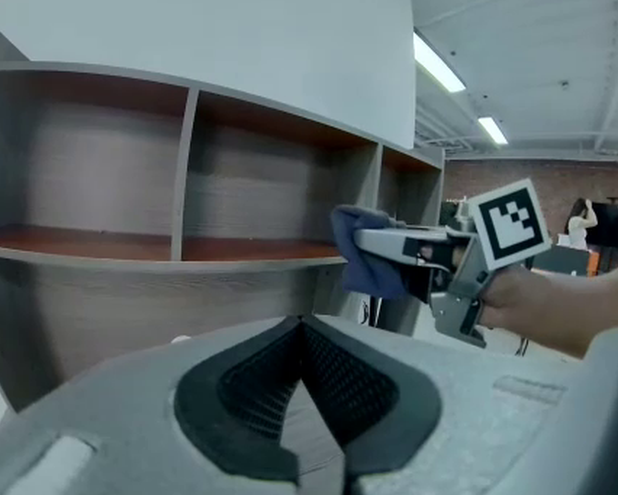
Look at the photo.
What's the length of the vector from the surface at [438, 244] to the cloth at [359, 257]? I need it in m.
0.091 meters
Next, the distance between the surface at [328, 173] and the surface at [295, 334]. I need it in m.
0.427 meters
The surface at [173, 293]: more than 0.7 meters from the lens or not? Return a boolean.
false
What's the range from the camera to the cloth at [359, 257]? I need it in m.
0.258 meters
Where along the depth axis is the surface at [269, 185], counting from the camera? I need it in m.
0.414 meters
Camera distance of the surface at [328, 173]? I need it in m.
0.474 meters
